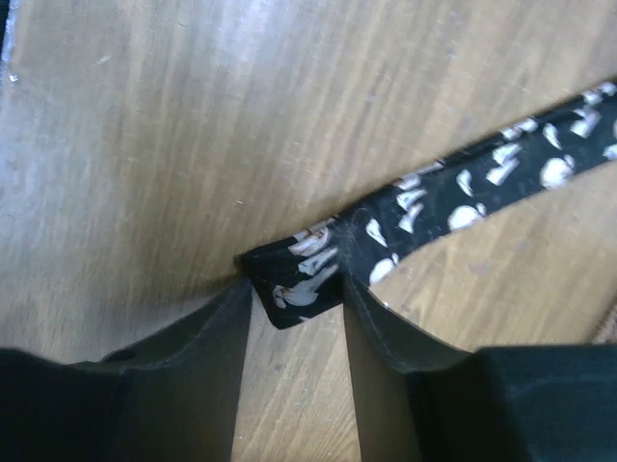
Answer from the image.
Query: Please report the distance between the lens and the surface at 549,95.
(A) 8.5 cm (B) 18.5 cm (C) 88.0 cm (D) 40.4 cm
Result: (B) 18.5 cm
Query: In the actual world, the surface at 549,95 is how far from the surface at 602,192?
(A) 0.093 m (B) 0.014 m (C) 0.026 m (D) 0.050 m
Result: (A) 0.093 m
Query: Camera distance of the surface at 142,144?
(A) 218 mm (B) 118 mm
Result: (B) 118 mm
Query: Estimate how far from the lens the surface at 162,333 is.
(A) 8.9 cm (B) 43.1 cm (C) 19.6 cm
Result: (A) 8.9 cm
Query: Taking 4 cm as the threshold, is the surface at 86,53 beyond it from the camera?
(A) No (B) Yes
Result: (B) Yes
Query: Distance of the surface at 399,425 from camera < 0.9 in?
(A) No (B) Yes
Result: (A) No
